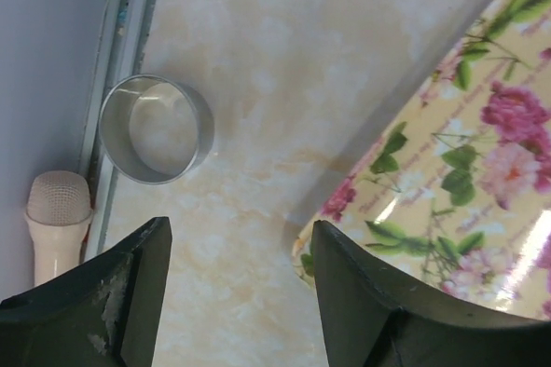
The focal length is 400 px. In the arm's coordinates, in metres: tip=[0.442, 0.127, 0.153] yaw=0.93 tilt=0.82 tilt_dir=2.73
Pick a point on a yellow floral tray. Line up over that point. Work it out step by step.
Yellow floral tray: at (479, 197)
Going straight down, the gripper lands at: (282, 192)
Gap right in the image ≈ 0.120 m
Gap up in the image ≈ 0.001 m
Image right, in the arm's axes = (cos(yaw), sin(yaw)) = (cos(0.93), sin(0.93)) = (0.598, 0.802)
Image up, in the arm's axes = (-sin(yaw), cos(yaw)) = (-0.802, 0.598)
Move = gap right × image right + gap up × image up = 0.120 × (0.598, 0.802) + 0.001 × (-0.802, 0.598) = (0.071, 0.097) m
New position = tip + move = (0.442, 0.127) + (0.071, 0.097) = (0.513, 0.224) m
Length of the move = √(0.071² + 0.097²) = 0.120 m
Lined up before the move (within 0.02 m)? 0.120 ≥ 0.02, so no
